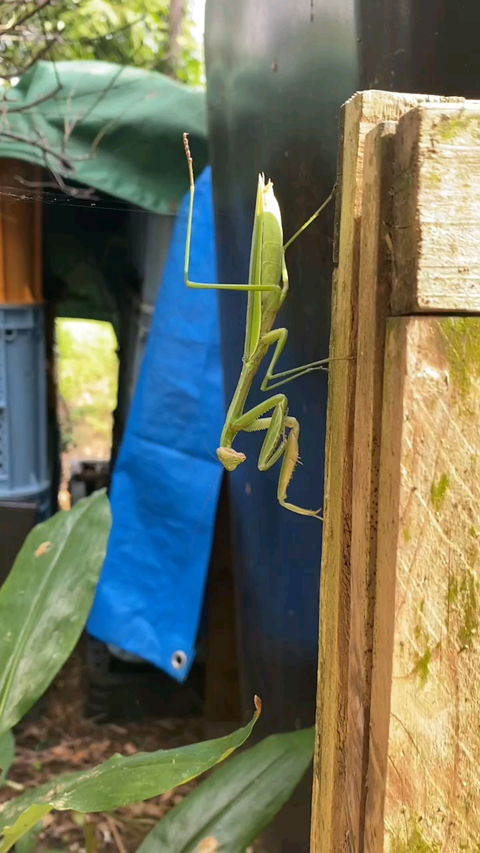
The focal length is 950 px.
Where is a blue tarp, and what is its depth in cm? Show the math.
Pixel: (168, 465)
Edge pixels: (147, 657), (207, 170)
Size in the image = √((207 - 147)² + (657 - 170)²) = 491 px
Actual size ≈ 60.0 cm
Depth = focal length × actual size / size in the image = 950 × 60.0 / 491 = 116.1 cm
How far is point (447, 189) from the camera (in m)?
0.460
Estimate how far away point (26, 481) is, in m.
1.296
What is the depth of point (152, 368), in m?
1.177
